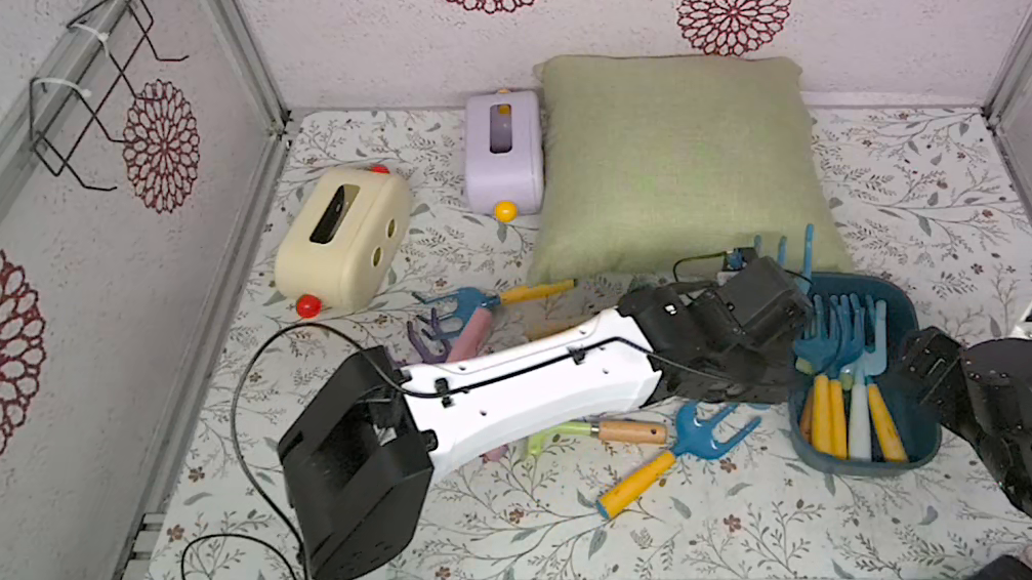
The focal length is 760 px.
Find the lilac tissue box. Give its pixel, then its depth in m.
(504, 125), 1.085 m
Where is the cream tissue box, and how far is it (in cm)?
(344, 242), 95.9 cm
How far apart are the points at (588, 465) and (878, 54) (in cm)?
78.1
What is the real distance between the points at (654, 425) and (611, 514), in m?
0.110
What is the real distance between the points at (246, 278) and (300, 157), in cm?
21.3
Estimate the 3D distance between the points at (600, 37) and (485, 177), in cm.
30.3
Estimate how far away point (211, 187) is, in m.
1.102
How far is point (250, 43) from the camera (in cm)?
115.2
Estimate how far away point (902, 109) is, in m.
1.256
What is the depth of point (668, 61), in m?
1.177
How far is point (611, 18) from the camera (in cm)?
115.8
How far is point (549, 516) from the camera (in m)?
0.844
